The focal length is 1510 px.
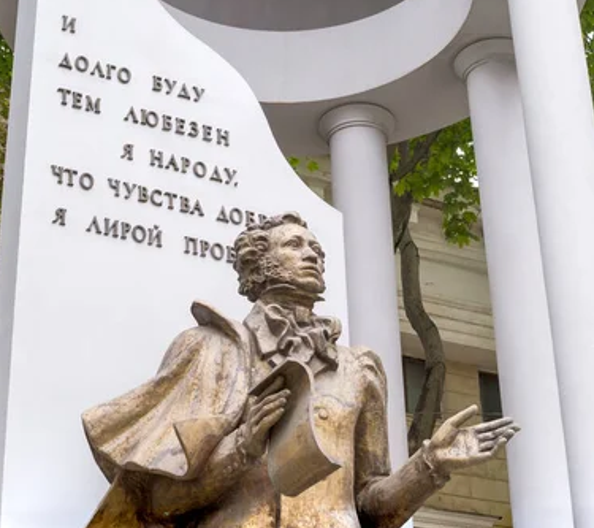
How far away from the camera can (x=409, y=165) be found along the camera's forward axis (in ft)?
52.0

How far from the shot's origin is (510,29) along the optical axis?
941 cm

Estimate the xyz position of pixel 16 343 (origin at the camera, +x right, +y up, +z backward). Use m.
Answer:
(-1.25, -0.35, -6.71)

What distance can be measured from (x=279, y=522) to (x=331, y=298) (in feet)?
8.65

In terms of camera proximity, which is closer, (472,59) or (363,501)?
(363,501)

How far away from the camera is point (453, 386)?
22630 millimetres

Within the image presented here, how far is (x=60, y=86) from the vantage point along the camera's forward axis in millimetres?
7504

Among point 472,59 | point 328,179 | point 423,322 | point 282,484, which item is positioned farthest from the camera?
point 328,179

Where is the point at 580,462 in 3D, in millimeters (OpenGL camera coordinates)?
(1398, -976, -7422)

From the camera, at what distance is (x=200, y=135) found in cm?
787

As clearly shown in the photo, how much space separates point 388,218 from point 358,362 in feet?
14.9

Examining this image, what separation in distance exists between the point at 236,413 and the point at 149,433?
329 mm

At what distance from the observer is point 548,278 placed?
793 centimetres

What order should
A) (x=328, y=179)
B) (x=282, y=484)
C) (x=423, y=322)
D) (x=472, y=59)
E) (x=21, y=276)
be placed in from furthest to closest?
(x=328, y=179) → (x=423, y=322) → (x=472, y=59) → (x=21, y=276) → (x=282, y=484)

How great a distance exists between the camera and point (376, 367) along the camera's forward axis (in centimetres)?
602

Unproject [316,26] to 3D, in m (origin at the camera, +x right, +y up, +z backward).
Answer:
(0.14, 1.81, -11.52)

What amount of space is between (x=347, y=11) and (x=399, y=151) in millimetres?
5154

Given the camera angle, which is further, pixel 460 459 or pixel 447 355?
pixel 447 355

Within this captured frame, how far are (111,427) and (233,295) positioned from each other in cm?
215

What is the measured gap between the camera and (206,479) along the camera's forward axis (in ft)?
17.5

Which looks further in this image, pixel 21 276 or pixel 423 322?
pixel 423 322

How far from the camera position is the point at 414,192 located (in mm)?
16212

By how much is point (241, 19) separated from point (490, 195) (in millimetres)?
2787
